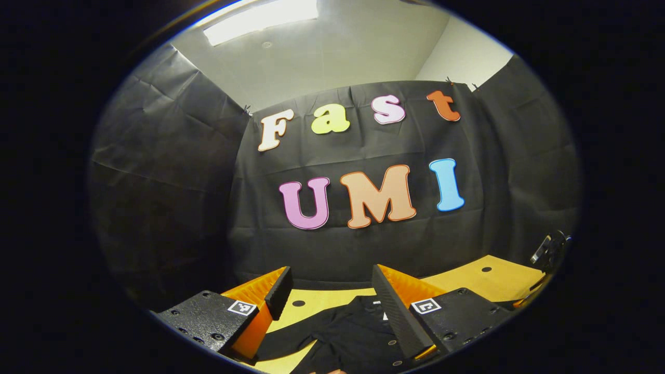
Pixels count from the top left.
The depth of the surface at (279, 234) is 0.86 m.
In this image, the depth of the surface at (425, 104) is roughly 0.73 m.
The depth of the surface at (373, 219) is 0.74 m.
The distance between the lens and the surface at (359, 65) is 1.62 m.
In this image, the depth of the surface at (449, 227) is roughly 0.64 m.
